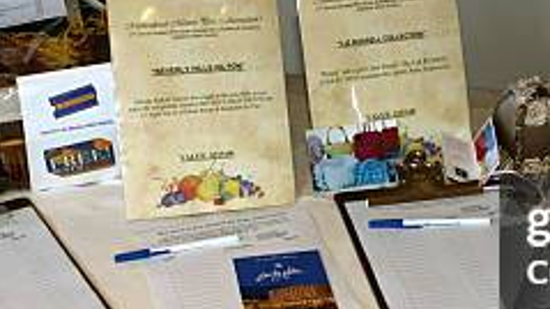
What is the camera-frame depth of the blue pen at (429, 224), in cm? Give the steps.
Opposite edges: (366, 224), (491, 222)
Real size parallel to the image plane ≈ 12.9 cm
Size in the image = √((491 − 366)² + (224 − 222)²) = 125 px
Focal length ≈ 1050 px
Distance from the camera = focal length × real size / size in the image = 1050 × 12.9 / 125 = 108.4 cm
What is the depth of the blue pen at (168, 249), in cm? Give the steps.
Opposite edges: (112, 259), (239, 237)
Real size parallel to the image plane ≈ 12.8 cm
Size in the image = √((239 − 112)² + (259 − 237)²) = 129 px
Distance from the camera = focal length × real size / size in the image = 1050 × 12.8 / 129 = 104.2 cm
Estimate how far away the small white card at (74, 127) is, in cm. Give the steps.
Opposite edges: (63, 69), (80, 186)
Real size parallel to the image plane ≈ 12.3 cm
Size in the image = √((80 − 63)² + (186 − 69)²) = 118 px
Distance from the camera = focal length × real size / size in the image = 1050 × 12.3 / 118 = 109.4 cm
